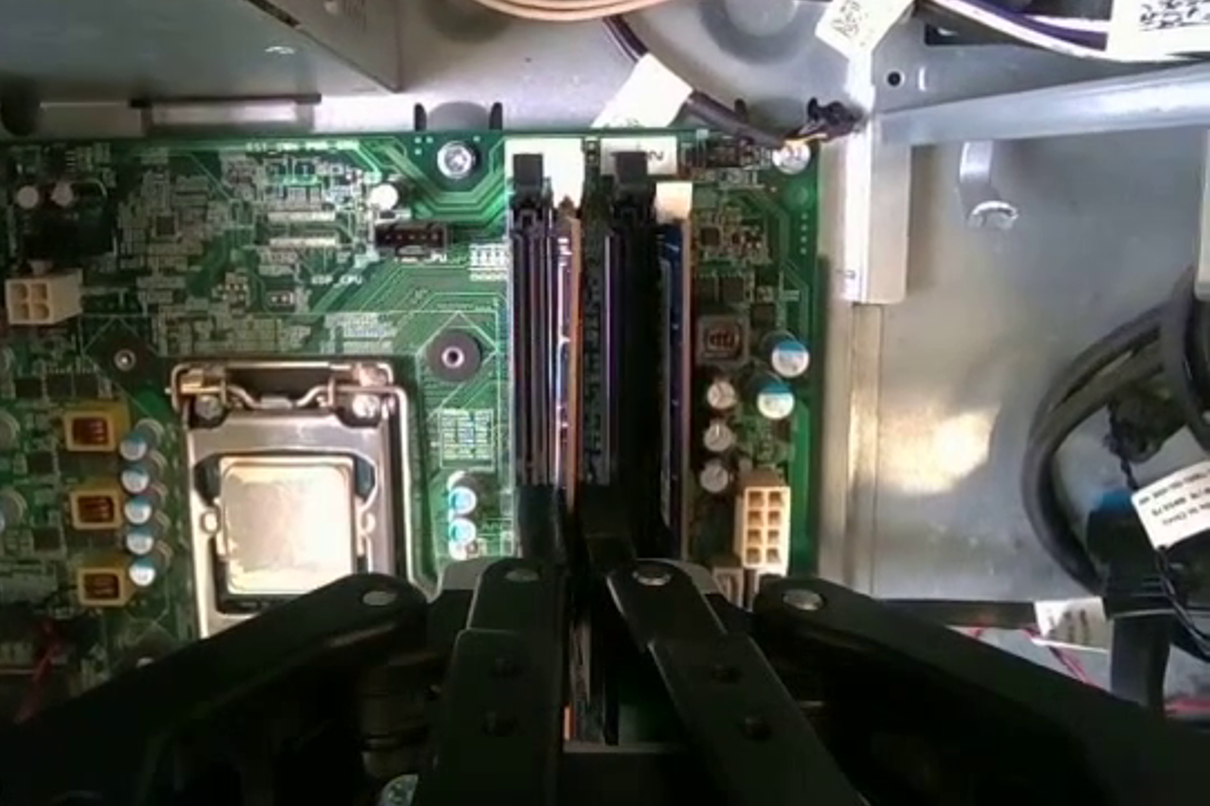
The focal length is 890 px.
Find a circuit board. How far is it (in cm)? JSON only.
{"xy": [12, 304], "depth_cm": 18.9}
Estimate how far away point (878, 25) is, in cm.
16.5
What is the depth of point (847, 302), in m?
0.205
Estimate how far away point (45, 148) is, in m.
0.195
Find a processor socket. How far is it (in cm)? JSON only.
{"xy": [300, 445], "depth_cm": 19.7}
